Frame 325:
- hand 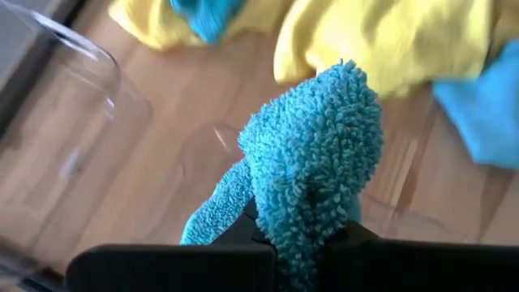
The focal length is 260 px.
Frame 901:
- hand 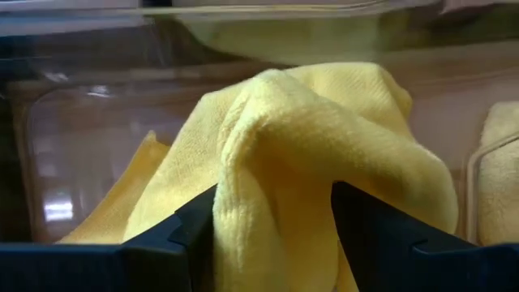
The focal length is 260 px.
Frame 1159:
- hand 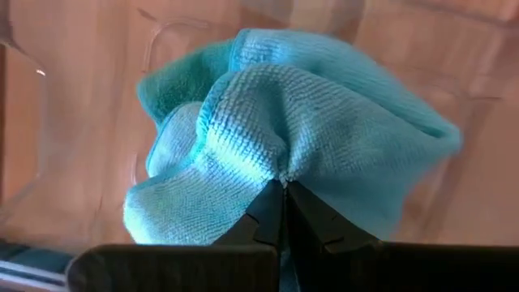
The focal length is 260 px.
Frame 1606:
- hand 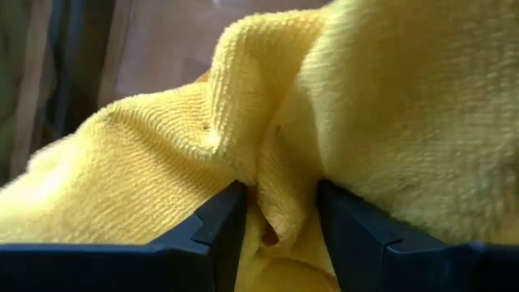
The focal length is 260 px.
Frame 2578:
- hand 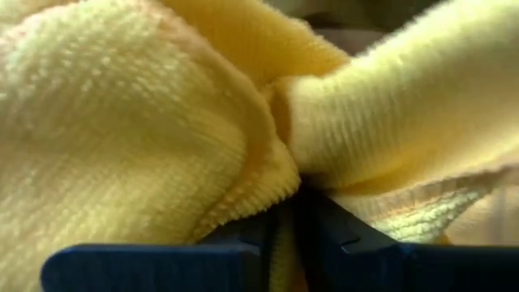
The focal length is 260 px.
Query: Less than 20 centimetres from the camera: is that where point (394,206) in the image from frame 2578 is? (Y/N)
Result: Y
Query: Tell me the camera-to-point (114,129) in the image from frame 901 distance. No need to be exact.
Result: 17 centimetres
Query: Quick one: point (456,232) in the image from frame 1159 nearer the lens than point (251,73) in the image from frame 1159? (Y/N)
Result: N
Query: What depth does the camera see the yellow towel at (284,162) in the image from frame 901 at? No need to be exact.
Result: 10 centimetres
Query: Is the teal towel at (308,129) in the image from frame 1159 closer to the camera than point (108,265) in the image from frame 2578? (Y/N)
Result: N
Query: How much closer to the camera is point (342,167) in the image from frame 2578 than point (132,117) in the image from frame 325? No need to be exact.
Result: 26 centimetres
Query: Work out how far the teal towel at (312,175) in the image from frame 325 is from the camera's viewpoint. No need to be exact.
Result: 7 centimetres
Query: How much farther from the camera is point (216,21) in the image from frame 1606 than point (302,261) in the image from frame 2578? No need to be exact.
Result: 6 centimetres
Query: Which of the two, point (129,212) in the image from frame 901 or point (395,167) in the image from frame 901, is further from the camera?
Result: Point (129,212) in the image from frame 901
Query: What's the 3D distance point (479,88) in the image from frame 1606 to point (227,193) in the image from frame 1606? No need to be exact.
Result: 8 centimetres
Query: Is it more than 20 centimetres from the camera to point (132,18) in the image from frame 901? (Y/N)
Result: N
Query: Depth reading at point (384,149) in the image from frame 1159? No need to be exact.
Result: 10 centimetres
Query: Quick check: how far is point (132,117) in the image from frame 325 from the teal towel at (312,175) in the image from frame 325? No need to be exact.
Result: 33 centimetres
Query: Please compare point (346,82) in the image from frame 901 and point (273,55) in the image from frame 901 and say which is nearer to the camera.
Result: Point (346,82) in the image from frame 901
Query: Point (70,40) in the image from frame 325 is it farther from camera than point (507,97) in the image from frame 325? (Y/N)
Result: Y
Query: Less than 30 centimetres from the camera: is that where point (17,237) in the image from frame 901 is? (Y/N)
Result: Y
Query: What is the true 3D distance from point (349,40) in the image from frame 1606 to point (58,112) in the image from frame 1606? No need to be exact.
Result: 17 centimetres
